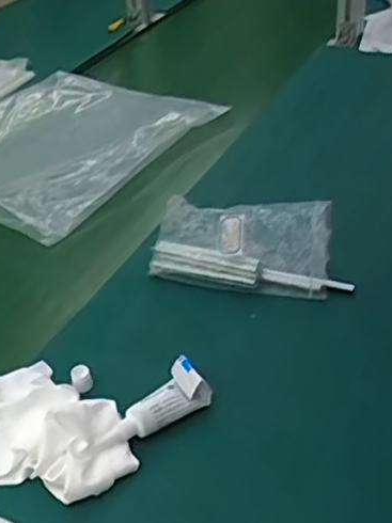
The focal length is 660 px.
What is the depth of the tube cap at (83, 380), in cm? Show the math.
Edges: (81, 364), (81, 394)
True size ≈ 2.5 cm
Size in the image = 394 - 364 = 30 px
Depth = focal length · true size / size in the image = 660 · 2.5 / 30 = 55.0 cm
